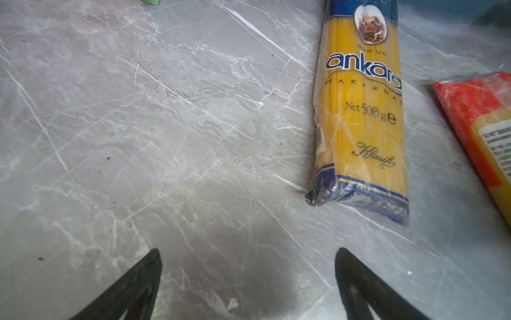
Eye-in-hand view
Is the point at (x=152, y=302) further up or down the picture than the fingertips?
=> down
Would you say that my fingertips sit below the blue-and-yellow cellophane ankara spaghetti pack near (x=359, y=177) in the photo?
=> yes
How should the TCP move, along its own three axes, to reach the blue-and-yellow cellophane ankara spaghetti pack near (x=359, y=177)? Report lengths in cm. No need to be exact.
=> right: 8, up: 2, forward: 4
